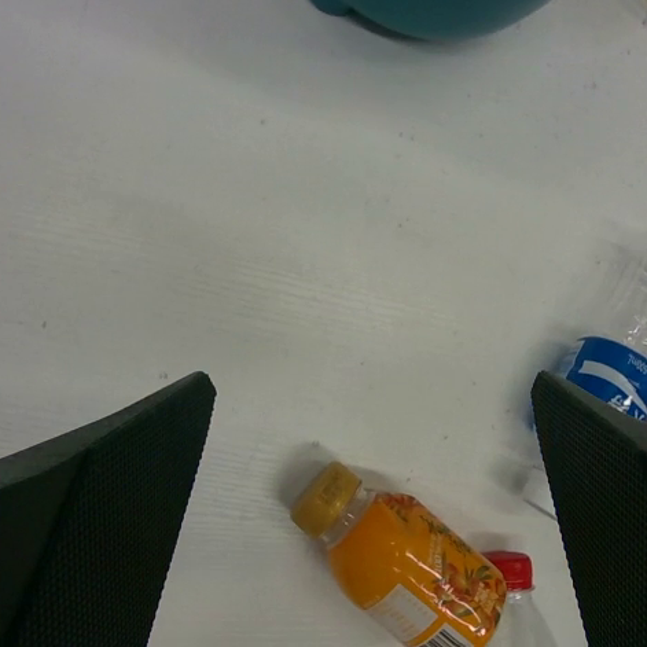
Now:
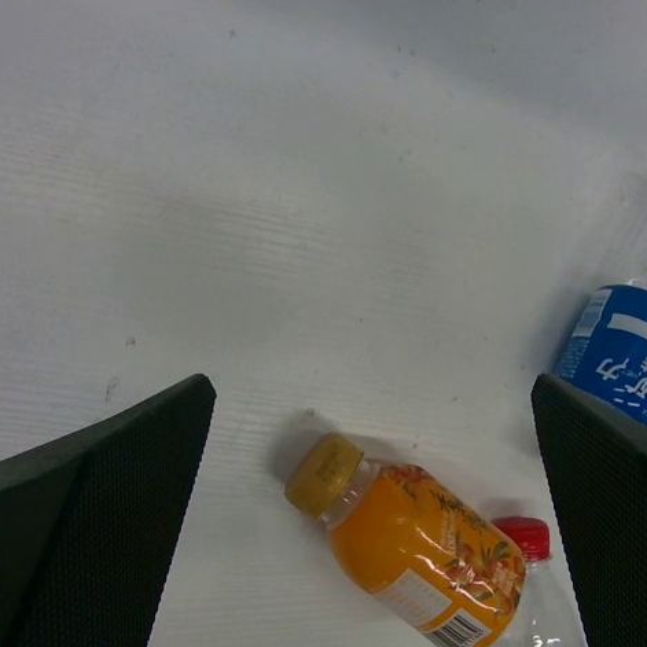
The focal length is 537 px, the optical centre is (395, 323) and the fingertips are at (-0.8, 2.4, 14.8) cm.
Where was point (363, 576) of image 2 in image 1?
[357, 592]
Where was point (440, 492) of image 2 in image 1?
[429, 518]
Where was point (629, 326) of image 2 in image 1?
[598, 371]
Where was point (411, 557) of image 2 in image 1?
[402, 575]
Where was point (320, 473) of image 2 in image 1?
[322, 495]
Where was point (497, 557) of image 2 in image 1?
[480, 578]
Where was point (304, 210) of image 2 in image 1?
[317, 268]
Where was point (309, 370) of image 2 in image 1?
[316, 406]
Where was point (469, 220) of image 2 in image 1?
[459, 278]
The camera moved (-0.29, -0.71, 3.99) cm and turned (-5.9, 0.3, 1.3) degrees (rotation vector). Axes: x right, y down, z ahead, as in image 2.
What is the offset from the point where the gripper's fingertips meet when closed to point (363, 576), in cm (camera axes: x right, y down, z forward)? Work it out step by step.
Match in image 1: (357, 592)
Lens distortion: small
Corrected for the turn = (357, 592) rotated by (5.9, -0.3, -1.3) degrees = (361, 527)
Disparity in y = 527 - 576 = -49 px
Pixels from centre = 527 - 323 = 204 px
Depth = (focal length * move down - pixels from centre * move ahead) / disparity = (537 * (-0.71) - 204 * 3.99) / (-49) = (-381.27 - 813.96) / (-49) = -1195.23 / (-49) = 24.4 cm
Right of the camera = (x - centre x) * depth / focal length = (363 - 395) * 24.4 / 537 = -1.5 cm
Down from the camera = (y - centre y) * depth / focal length = (576 - 323) * 24.4 / 537 = 11.5 cm
From the fingertips = (right, down, depth) - fingertips = (-1.5, 11.5, 24.4) - (-0.8, 2.4, 14.8) = (-0.7, 9.1, 9.6) cm
Between the fingers? no
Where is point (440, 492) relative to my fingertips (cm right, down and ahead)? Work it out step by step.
Match in image 1: (429, 518)
Lens distortion: small
Corrected for the turn = (429, 518) rotated by (5.9, -0.3, -1.3) degrees = (429, 457)
Disparity in y = 457 - 492 = -35 px
Pixels from centre = 457 - 323 = 134 px
Depth = (focal length * move down - pixels from centre * move ahead) / disparity = (537 * (-0.71) - 134 * 3.99) / (-35) = (-381.27 - 534.66) / (-35) = -915.93 / (-35) = 26.2 cm
Right of the camera = (x - centre x) * depth / focal length = (440 - 395) * 26.2 / 537 = 2.2 cm
Down from the camera = (y - centre y) * depth / focal length = (492 - 323) * 26.2 / 537 = 8.2 cm
From the fingertips = (right, down, depth) - fingertips = (2.2, 8.2, 26.2) - (-0.8, 2.4, 14.8) = (3.0, 5.8, 11.4) cm
Between the fingers? no
